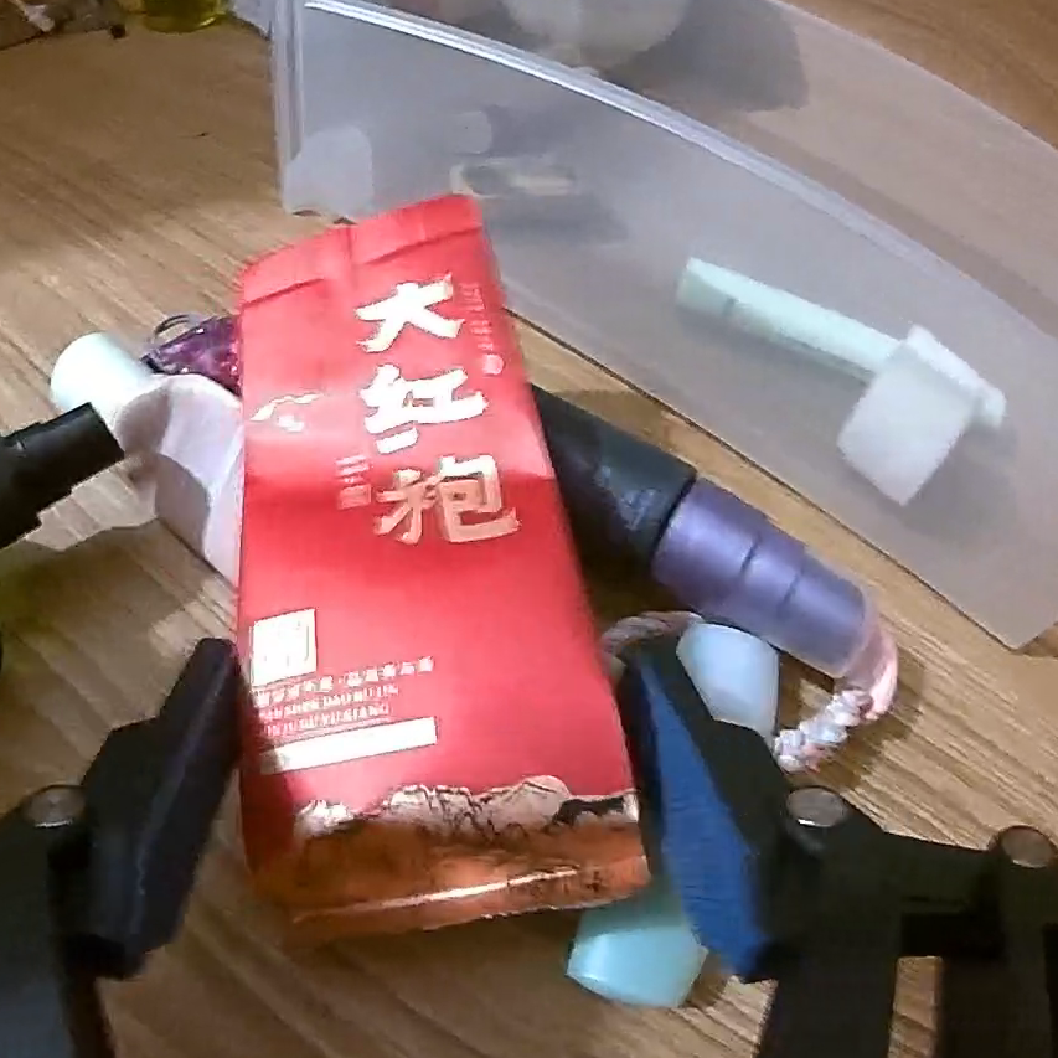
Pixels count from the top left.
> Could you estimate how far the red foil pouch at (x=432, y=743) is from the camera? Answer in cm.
Its depth is about 9.7 cm.
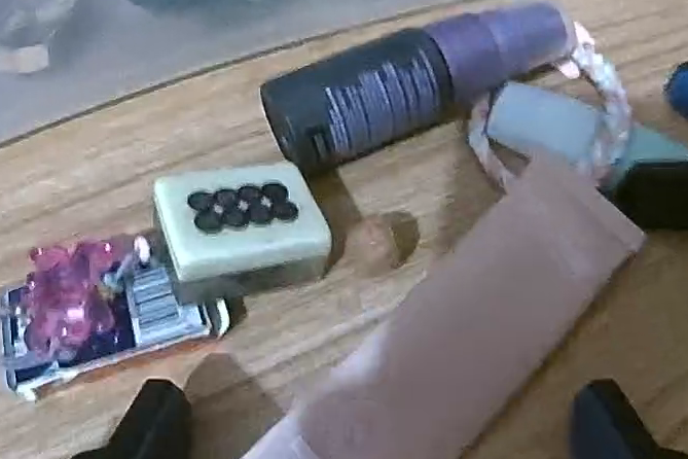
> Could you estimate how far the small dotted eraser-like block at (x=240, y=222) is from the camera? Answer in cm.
Its depth is about 13.1 cm.
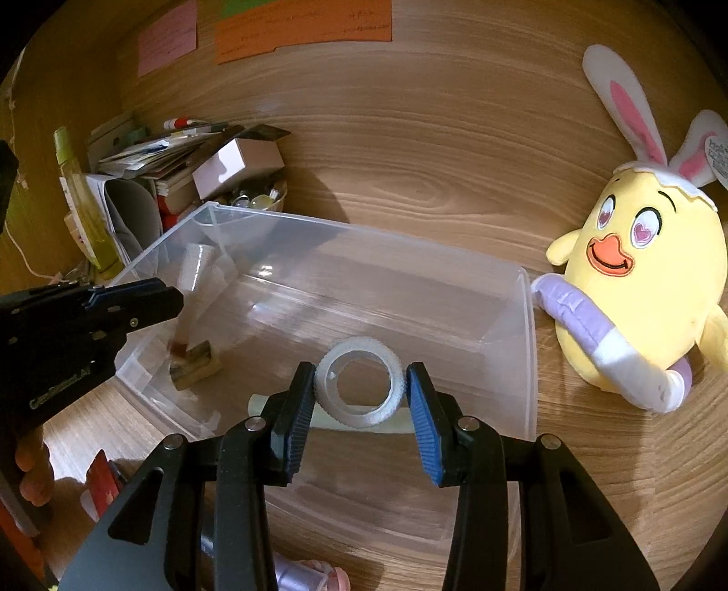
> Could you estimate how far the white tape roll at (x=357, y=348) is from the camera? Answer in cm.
Its depth is about 11.4 cm.
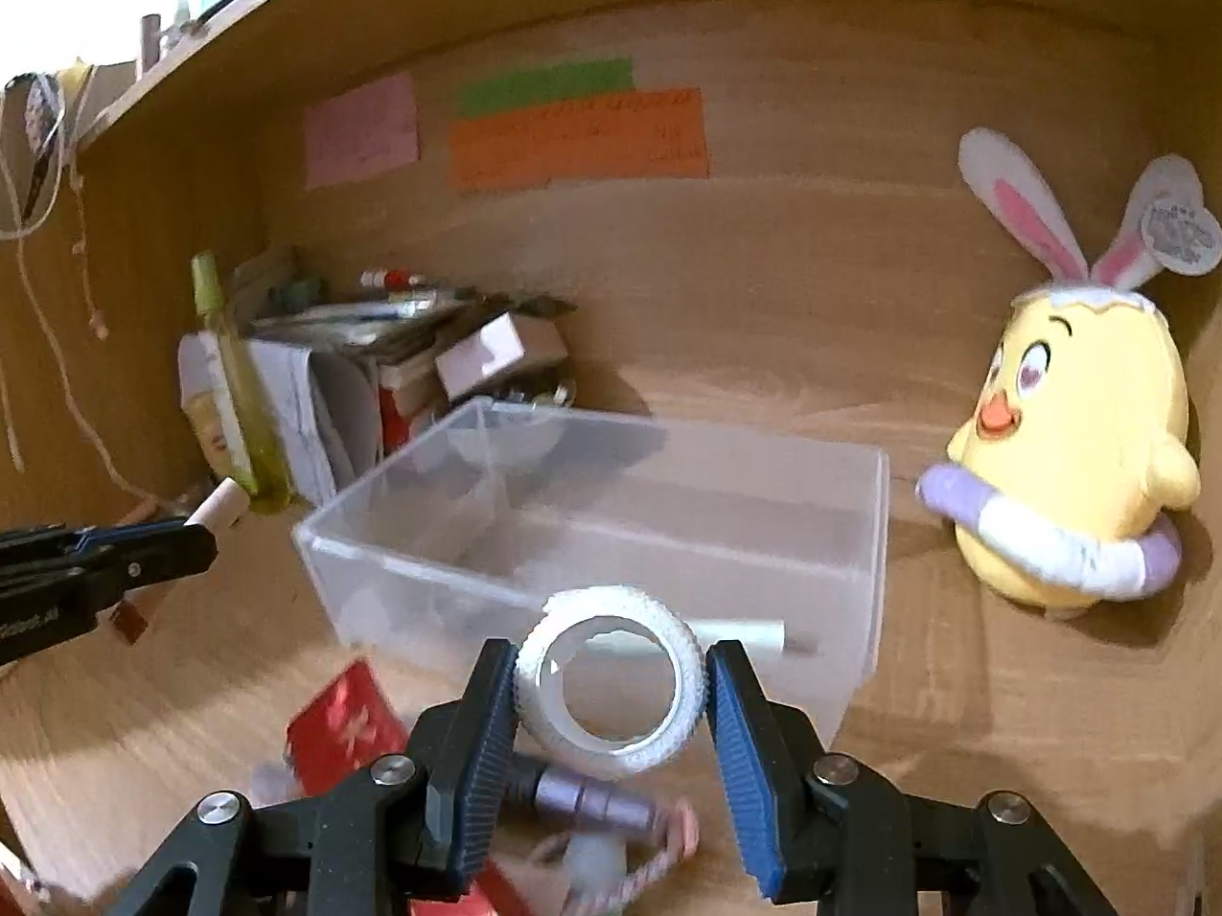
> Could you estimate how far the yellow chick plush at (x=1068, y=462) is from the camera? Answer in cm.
Its depth is about 21.2 cm.
